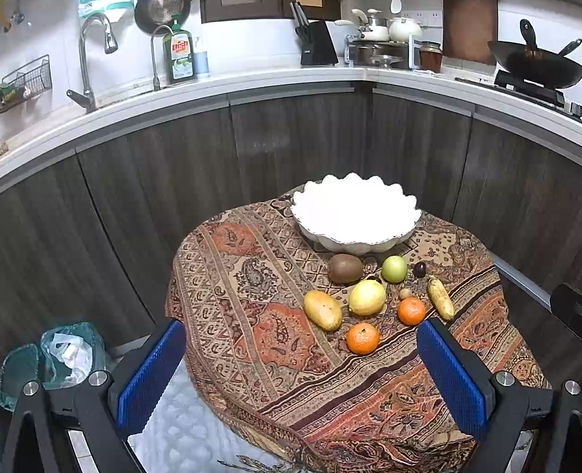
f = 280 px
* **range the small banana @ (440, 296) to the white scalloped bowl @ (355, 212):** 314 mm
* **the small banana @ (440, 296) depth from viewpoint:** 419 mm
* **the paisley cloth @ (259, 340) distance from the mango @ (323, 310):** 107 mm
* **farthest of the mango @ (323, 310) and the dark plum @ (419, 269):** The dark plum
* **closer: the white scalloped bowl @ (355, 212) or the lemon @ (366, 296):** The lemon
